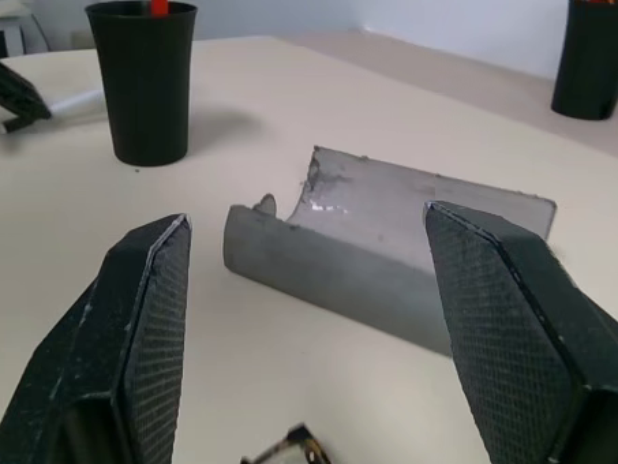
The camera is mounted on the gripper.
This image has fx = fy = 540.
What's the camera's distance to the point at (112, 56)? Reply in plain English.
About 13.9 inches.

Please tell me whether the point at (378, 321) or the point at (255, 126) is farther from the camera. Reply in plain English.
Probably the point at (255, 126).

The point at (437, 208) is how far from the camera? Reply in plain English.
Roughly 4.0 inches.

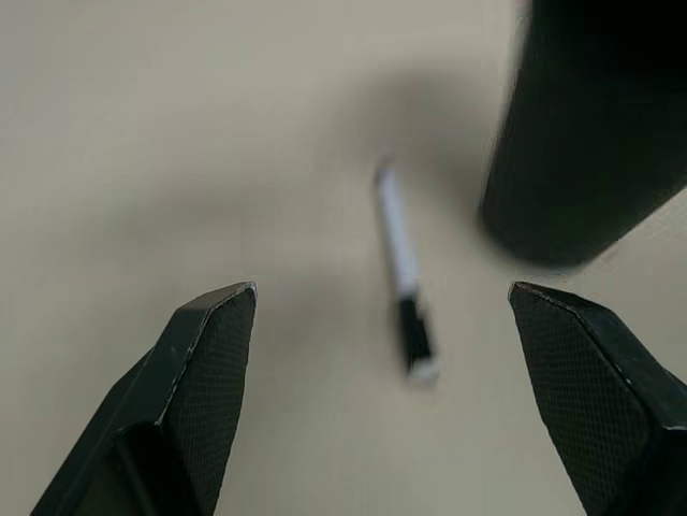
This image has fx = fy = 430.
What's the camera's distance to the point at (559, 366)? Reply in plain English.
About 3.1 inches.

Please tell me whether the point at (198, 397) or the point at (253, 295) is farther from the camera. Reply in plain English.
Probably the point at (253, 295).

The point at (370, 241) is how far from the camera? Reply in plain English.
Roughly 7.9 inches.

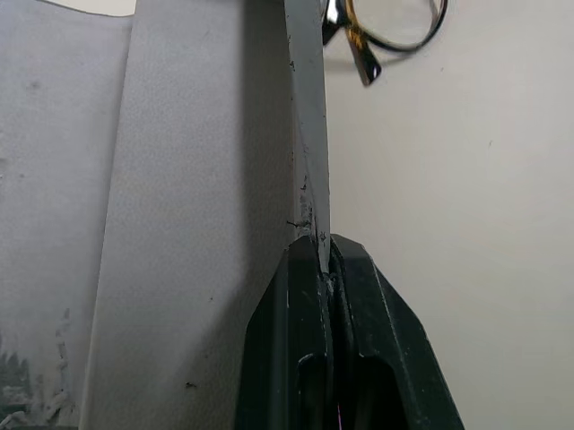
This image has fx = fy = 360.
What's the camera's distance to the point at (391, 312)? Reply in plain English.
About 2.5 inches.

Please tell me whether the point at (302, 283) or the point at (175, 95) is farther from the camera. Reply in plain English.
Probably the point at (175, 95).

The point at (245, 85) is how far from the camera? Reply in plain English.
Roughly 4.9 inches.

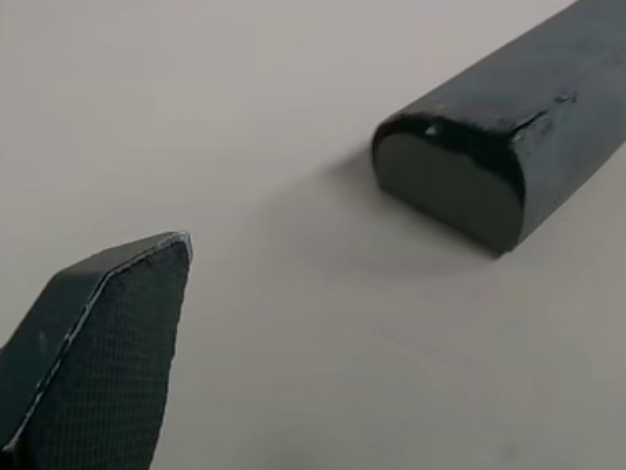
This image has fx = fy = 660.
What's the camera's distance to the point at (75, 305)? Reply in plain English.
About 2.8 inches.

Please tell me whether the point at (328, 192) or the point at (159, 300) is farther from the camera. Reply in plain English.
Probably the point at (328, 192).

The point at (332, 211) is how far from the camera? Reply in plain English.
Roughly 8.4 inches.

